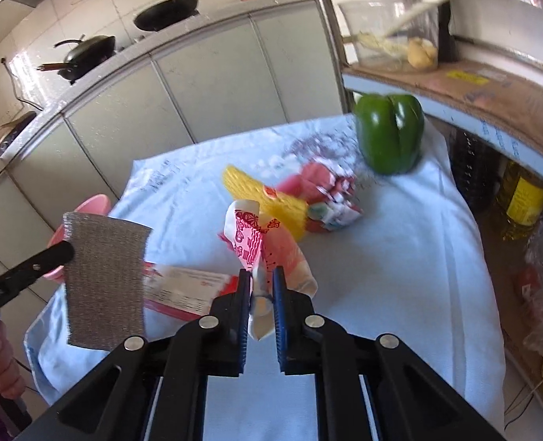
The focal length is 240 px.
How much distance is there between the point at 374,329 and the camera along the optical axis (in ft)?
0.480

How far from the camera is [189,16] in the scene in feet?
2.476

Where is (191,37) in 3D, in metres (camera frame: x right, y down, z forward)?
(-0.275, -0.641, 0.643)

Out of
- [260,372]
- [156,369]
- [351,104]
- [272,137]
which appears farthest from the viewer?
[351,104]

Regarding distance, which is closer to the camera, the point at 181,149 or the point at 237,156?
the point at 237,156

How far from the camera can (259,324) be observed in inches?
4.89

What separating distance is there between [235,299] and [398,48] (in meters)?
0.574

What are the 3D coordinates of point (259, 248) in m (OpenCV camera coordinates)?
(-0.007, 0.016, 0.138)

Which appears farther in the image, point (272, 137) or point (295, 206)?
point (272, 137)

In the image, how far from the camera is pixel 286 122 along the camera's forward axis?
1003mm

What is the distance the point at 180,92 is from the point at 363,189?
0.789 metres

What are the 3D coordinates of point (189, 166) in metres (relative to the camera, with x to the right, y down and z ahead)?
(-0.137, -0.090, 0.387)

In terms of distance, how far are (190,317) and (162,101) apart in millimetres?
824

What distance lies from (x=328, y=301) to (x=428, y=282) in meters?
0.080

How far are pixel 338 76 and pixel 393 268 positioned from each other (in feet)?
1.616

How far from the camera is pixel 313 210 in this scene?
0.646ft

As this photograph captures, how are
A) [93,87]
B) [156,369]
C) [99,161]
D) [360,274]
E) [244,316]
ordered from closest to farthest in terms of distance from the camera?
[156,369]
[244,316]
[360,274]
[93,87]
[99,161]

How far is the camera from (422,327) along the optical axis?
133 millimetres

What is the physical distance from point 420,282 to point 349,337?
12.2cm

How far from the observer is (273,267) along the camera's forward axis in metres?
0.133

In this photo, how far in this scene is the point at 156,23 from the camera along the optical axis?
0.693 metres

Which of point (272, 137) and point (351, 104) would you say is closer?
point (272, 137)

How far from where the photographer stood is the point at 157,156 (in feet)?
1.469
